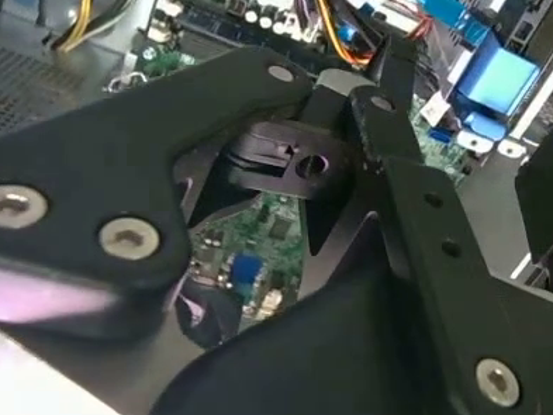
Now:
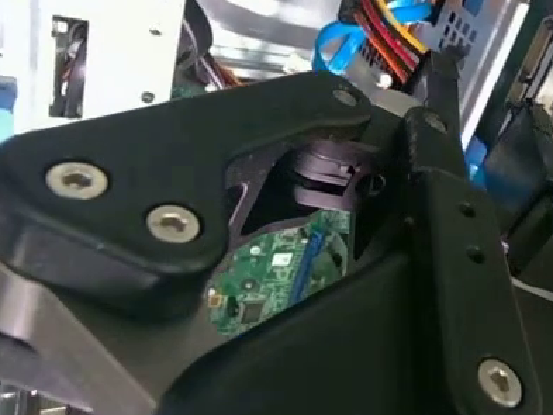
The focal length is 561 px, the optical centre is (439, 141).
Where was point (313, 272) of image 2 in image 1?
hidden
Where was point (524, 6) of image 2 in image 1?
out of view
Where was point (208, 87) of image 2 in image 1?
out of view
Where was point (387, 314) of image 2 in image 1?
on the gripper
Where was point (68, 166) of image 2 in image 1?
on the gripper
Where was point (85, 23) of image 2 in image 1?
out of view
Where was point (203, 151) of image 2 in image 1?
on the gripper
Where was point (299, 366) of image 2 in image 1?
on the gripper
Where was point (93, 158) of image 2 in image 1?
on the gripper
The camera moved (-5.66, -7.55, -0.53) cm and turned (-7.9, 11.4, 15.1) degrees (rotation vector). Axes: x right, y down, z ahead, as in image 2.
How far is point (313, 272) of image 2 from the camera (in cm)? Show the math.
Match in image 1: hidden, so can't triangulate
Depth by eye: about 40.0 cm
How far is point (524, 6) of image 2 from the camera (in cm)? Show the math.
Match in image 1: out of view, so can't triangulate
Depth by eye: about 20.8 cm
